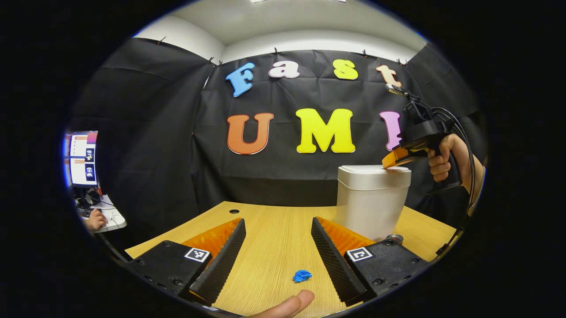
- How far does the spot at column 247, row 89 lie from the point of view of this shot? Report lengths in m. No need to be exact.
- The spot at column 247, row 89 sits about 0.78 m away.
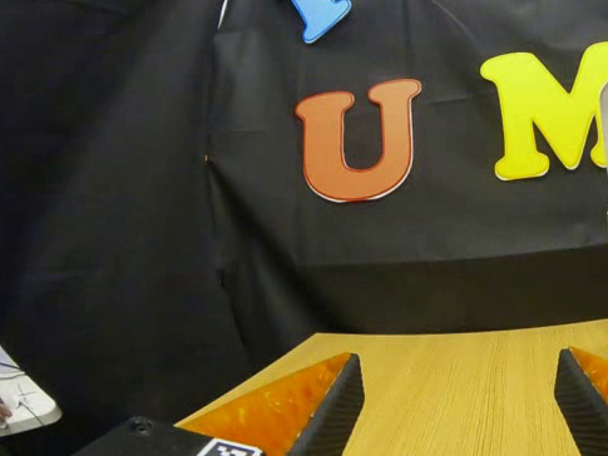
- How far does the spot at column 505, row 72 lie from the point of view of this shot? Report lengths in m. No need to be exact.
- The spot at column 505, row 72 sits about 0.64 m away.
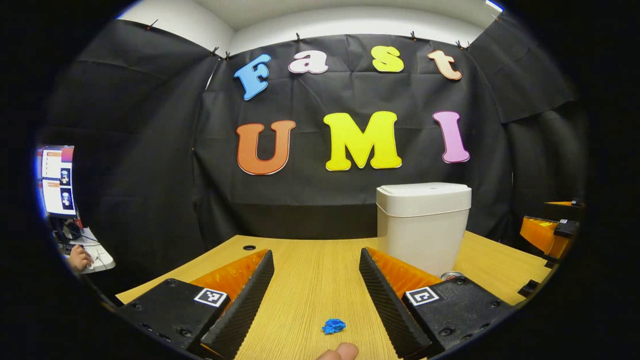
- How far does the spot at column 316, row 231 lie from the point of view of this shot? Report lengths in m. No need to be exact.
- The spot at column 316, row 231 sits about 0.71 m away.
